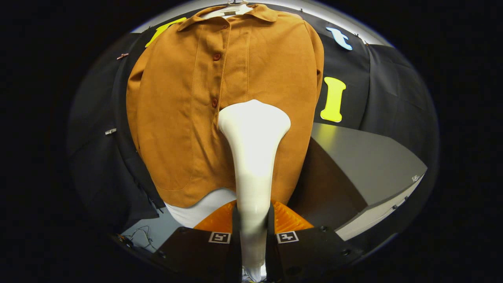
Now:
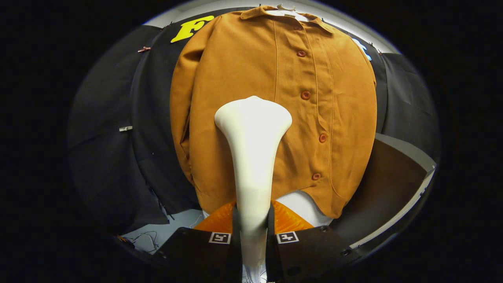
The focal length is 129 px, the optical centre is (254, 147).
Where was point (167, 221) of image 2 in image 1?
[157, 215]
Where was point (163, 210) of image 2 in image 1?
[153, 205]
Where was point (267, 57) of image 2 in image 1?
[185, 69]
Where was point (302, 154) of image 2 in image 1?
[219, 156]
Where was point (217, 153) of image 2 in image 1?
[158, 156]
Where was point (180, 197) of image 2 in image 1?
hidden
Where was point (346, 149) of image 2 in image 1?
hidden
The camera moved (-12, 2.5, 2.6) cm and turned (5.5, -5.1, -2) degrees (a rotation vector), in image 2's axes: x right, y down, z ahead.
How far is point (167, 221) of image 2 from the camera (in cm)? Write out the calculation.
Same point in image 1: (157, 215)
Lens distortion: too large to triangulate
Depth ≈ 92.9 cm
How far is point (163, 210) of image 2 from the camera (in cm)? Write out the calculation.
Same point in image 1: (153, 205)
Lens distortion: too large to triangulate
Depth ≈ 91.9 cm
